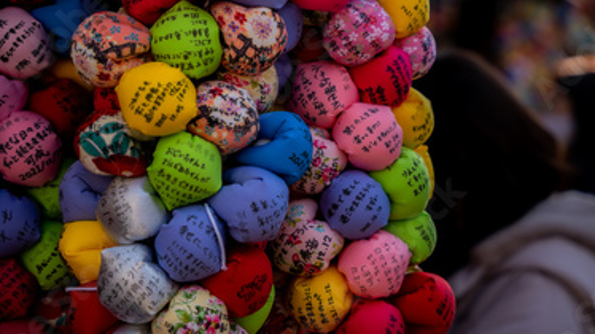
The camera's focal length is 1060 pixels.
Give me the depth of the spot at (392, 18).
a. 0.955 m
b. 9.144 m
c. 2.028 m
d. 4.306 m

a

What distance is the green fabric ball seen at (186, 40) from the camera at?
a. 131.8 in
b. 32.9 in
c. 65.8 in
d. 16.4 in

b

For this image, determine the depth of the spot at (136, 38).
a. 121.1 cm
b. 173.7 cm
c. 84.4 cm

c

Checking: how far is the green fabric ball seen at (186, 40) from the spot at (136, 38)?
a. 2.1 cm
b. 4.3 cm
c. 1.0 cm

b

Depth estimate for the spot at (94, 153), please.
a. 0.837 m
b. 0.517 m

a

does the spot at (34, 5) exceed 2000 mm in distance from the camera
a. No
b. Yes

a

